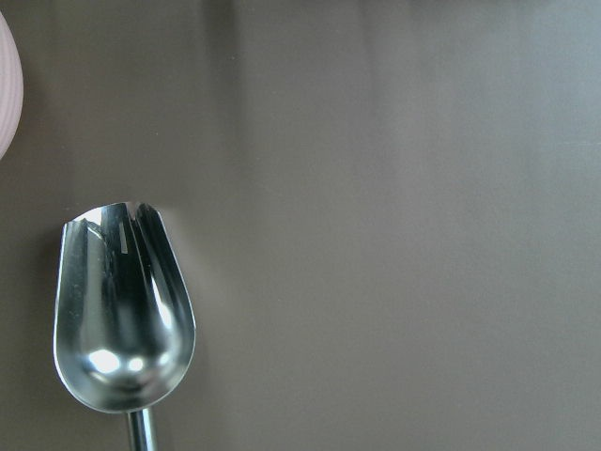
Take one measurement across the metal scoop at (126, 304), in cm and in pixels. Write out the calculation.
True size ≈ 14.5 cm
Edge pixels: (119, 413), (133, 203)
Apparent size = √((133 − 119)² + (413 − 203)²) = 210 px
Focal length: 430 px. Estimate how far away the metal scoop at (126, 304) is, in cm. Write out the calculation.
Distance from the camera = focal length × true size ÷ apparent size = 430 × 14.5 ÷ 210 = 29.7 cm
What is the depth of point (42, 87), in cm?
32.5
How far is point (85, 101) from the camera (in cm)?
32.7
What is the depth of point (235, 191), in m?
0.337
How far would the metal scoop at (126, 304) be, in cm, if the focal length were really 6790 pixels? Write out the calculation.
Distance from the camera = focal length × true size ÷ apparent size = 6790 × 14.5 ÷ 210 = 468.8 cm
